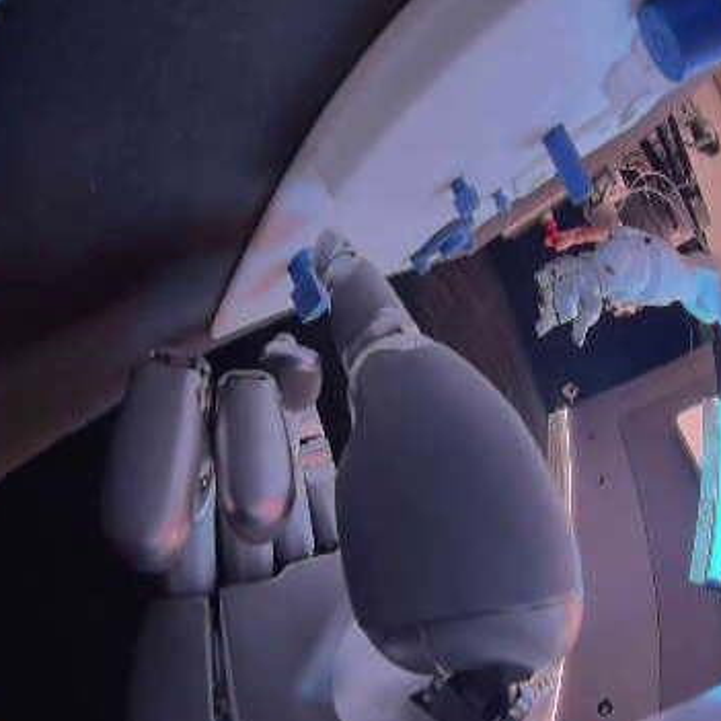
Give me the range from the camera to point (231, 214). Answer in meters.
0.089 m
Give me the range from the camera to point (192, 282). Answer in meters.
0.105 m
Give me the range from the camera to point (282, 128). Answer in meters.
0.071 m
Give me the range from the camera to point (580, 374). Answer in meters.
2.249 m
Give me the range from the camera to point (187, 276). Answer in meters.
0.100 m
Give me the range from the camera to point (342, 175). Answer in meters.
0.079 m
